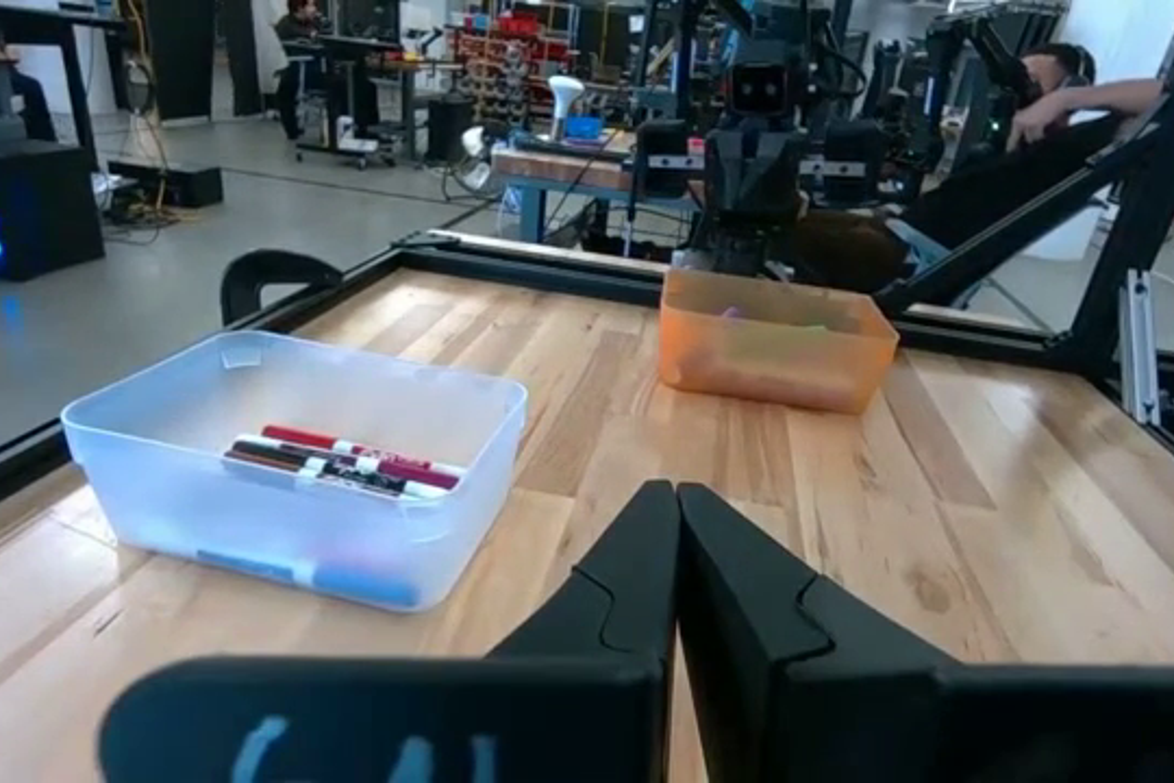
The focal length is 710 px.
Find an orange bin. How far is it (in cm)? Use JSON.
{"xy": [768, 340], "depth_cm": 54.2}
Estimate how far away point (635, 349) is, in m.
0.640
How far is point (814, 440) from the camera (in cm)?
51.6
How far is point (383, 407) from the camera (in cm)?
40.9
